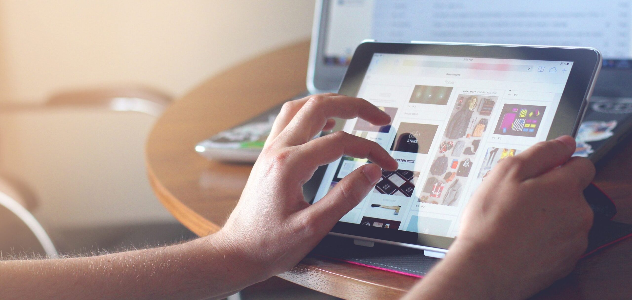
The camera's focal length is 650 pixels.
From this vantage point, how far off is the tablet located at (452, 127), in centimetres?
55.4 cm, roughly.
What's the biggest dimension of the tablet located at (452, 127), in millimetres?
close to 270 mm
